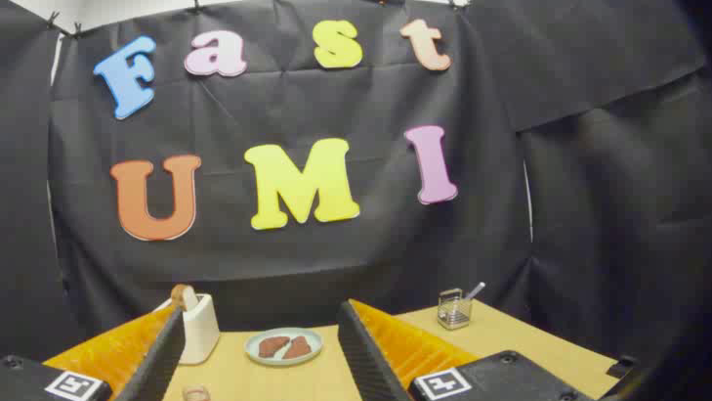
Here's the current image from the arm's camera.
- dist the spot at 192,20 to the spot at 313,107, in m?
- 0.626 m
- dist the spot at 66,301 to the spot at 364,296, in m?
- 0.960 m
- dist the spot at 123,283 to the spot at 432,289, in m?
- 0.984 m
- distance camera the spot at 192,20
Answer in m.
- 0.905 m
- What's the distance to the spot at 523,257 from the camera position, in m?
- 1.128 m
